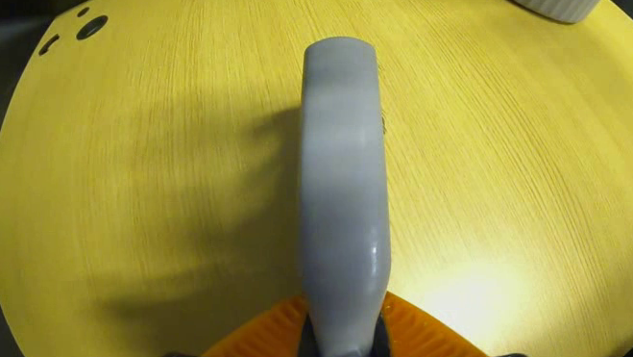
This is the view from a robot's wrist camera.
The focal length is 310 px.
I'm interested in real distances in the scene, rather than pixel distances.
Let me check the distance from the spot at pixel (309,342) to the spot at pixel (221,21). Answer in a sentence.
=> The segment joining the spot at pixel (309,342) and the spot at pixel (221,21) has a length of 299 mm.
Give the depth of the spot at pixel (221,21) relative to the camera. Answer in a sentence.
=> The distance from the camera to the spot at pixel (221,21) comes out to 253 mm.
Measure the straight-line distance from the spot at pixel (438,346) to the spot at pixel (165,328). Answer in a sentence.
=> A straight line from the spot at pixel (438,346) to the spot at pixel (165,328) would be 170 mm long.
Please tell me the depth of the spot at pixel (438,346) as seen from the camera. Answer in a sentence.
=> Along the camera's viewing axis, the spot at pixel (438,346) is 89 mm out.
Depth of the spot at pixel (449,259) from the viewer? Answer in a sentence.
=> The spot at pixel (449,259) has a depth from the camera of 174 mm.
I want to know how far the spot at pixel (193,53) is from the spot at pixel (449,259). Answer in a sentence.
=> The spot at pixel (193,53) and the spot at pixel (449,259) are 276 mm apart.
